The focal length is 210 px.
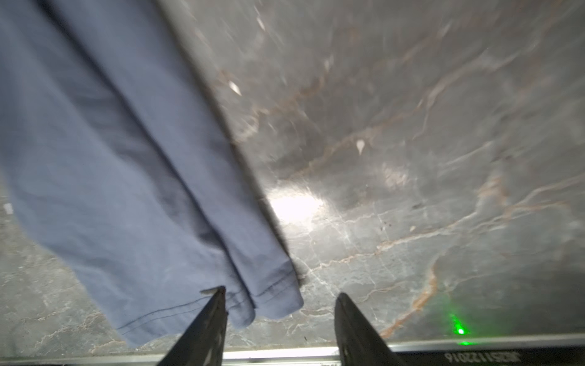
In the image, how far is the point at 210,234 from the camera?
5.74 inches

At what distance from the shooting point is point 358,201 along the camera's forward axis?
13.4cm

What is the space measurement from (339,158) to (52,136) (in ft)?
0.600

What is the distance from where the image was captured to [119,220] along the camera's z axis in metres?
0.149

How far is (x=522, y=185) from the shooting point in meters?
0.119

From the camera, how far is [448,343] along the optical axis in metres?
0.164

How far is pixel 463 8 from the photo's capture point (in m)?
0.096

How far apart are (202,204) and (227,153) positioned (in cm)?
3.9

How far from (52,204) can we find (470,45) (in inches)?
11.02

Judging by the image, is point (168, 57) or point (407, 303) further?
point (407, 303)

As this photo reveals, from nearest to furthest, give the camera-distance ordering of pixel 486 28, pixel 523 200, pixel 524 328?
pixel 486 28 → pixel 523 200 → pixel 524 328

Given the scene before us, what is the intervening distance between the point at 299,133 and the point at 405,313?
0.149m

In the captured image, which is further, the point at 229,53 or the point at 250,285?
the point at 250,285

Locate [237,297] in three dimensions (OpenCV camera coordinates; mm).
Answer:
(-42, 81, 154)

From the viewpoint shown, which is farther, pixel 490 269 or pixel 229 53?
pixel 490 269

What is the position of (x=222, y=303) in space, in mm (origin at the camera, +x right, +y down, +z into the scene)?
(-30, 47, 86)

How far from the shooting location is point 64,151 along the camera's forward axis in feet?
0.424

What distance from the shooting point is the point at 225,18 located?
108 millimetres

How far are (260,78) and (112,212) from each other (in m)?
0.140

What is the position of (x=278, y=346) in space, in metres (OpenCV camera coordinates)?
(-0.013, 0.144, 0.194)

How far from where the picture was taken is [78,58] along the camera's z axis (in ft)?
0.361

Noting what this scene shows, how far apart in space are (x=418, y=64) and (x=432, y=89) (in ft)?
0.045

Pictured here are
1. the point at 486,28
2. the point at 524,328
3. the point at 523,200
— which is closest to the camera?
the point at 486,28
